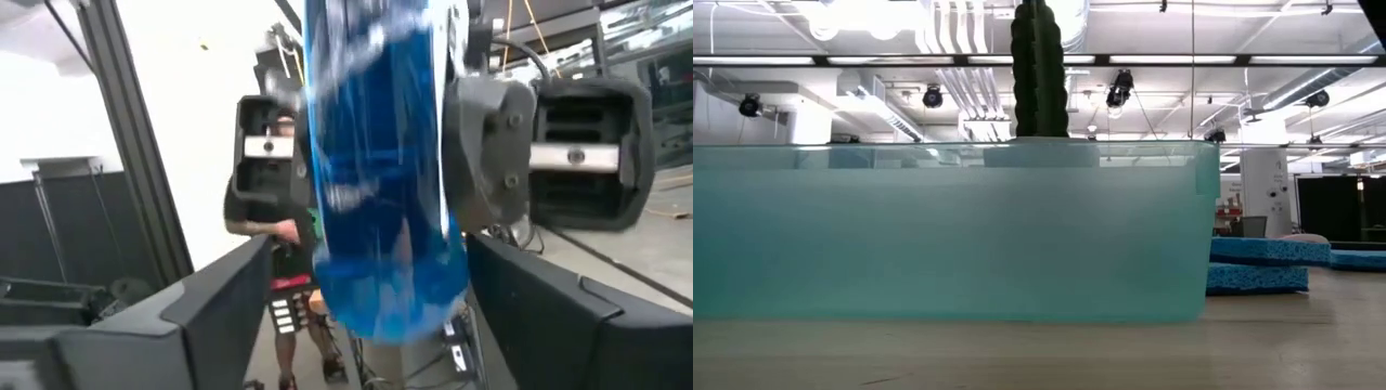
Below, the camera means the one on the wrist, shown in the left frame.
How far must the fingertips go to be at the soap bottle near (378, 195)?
It measures 3.0 centimeters.
